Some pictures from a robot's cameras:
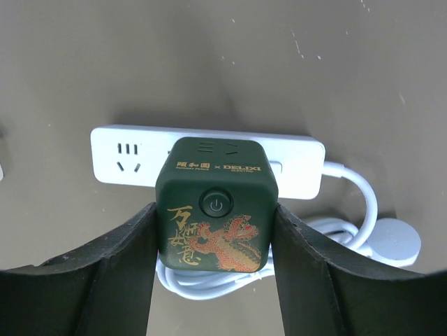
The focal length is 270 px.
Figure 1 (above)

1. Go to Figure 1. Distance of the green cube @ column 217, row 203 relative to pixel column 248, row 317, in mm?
206 millimeters.
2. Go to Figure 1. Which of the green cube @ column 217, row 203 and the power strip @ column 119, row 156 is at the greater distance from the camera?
The power strip.
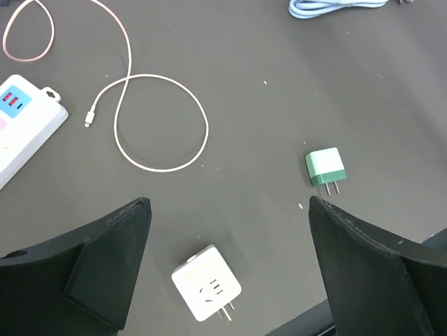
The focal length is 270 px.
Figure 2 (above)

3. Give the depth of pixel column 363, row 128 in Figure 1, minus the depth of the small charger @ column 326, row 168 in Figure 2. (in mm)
-146 millimeters.
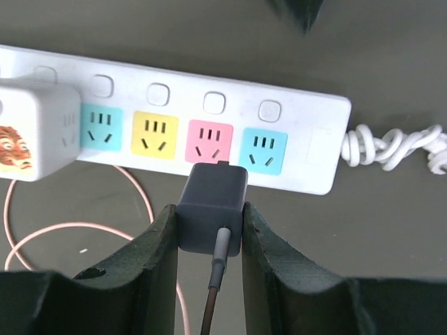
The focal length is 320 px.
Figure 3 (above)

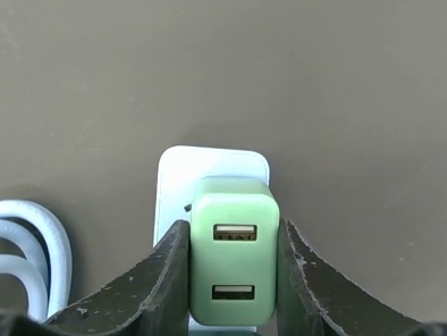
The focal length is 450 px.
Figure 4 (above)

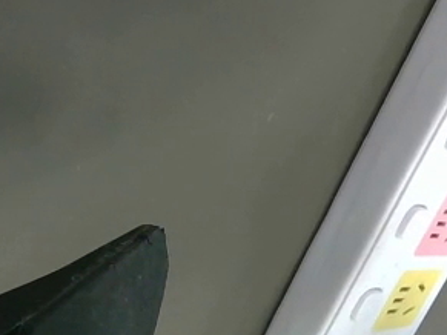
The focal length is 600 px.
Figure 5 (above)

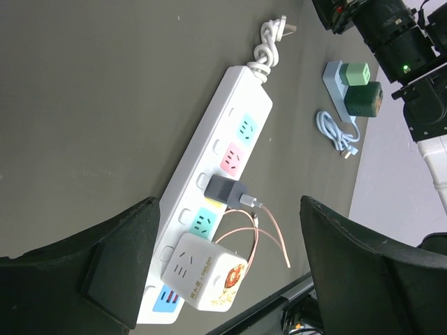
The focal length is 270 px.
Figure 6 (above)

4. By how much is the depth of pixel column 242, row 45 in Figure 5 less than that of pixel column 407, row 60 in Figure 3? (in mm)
72 millimeters.
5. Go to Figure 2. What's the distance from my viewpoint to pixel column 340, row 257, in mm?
105 millimeters.
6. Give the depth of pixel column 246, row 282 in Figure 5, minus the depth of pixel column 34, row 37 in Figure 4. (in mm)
58 millimeters.
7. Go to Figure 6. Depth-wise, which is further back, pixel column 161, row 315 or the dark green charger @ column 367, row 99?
The dark green charger @ column 367, row 99.
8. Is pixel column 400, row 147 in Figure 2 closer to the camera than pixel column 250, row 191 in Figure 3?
No.
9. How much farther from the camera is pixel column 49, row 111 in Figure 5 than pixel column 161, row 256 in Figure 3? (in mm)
79 millimeters.
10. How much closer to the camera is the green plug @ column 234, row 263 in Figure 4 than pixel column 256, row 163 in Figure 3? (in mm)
141 millimeters.
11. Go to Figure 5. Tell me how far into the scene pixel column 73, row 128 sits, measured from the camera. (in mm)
174 millimeters.
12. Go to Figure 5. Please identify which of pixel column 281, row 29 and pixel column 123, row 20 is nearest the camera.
Pixel column 123, row 20.
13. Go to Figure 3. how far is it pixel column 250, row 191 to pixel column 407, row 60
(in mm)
168 millimeters.
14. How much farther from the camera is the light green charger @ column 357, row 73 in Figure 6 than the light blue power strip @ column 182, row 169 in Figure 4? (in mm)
318 millimeters.
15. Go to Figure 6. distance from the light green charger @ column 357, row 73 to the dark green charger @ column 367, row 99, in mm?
64 millimeters.
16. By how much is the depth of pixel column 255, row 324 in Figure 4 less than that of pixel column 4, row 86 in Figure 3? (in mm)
105 millimeters.
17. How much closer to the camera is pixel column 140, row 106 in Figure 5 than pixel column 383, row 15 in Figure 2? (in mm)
267 millimeters.
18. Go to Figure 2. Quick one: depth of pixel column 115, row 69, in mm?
391 millimeters.
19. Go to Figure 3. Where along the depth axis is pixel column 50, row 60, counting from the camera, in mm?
227 millimeters.
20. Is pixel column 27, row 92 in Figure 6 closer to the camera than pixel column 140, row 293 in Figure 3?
No.
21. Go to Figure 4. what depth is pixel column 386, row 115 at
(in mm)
206 millimeters.
